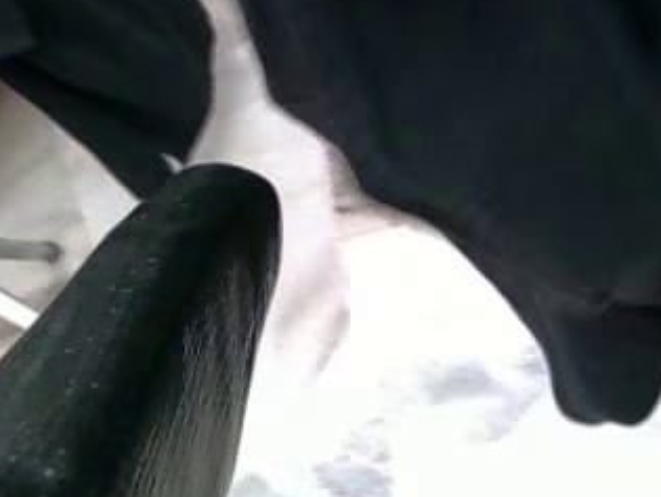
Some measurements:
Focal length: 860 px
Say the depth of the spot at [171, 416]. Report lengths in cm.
7 centimeters.
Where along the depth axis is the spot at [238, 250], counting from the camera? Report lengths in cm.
Maybe 9 centimeters.
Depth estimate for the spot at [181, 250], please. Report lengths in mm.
Maybe 78 millimeters.
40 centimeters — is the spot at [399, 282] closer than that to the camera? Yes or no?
No
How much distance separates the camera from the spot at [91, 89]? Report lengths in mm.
I'd estimate 876 millimeters.
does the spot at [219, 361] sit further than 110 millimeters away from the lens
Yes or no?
No
